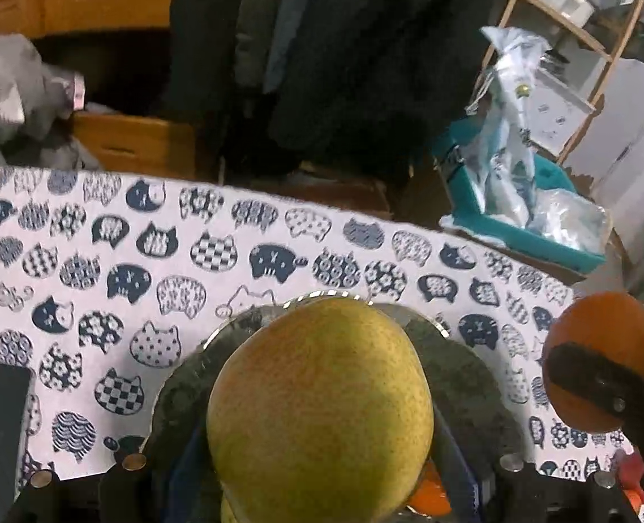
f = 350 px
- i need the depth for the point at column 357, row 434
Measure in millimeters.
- 73 mm
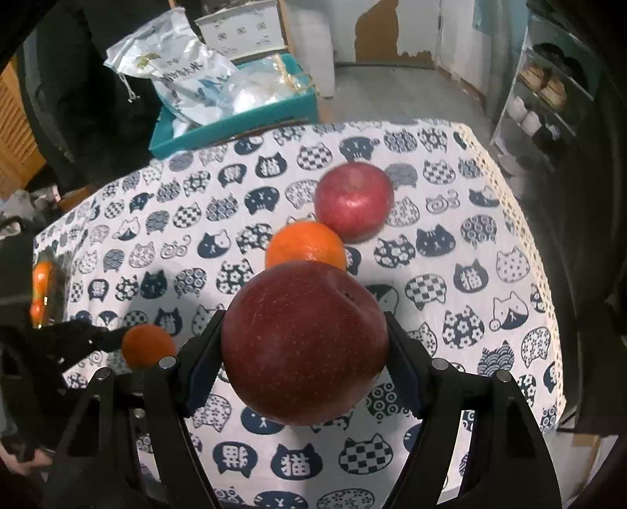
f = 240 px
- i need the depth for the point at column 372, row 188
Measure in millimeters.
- 185 mm
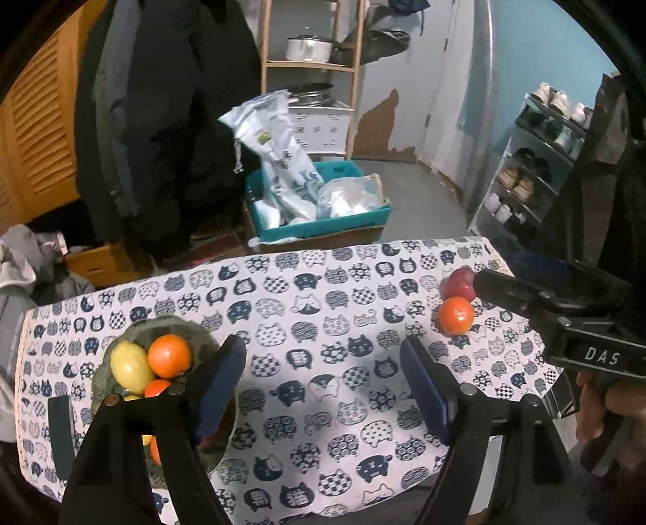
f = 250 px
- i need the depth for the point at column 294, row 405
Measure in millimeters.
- 272 mm
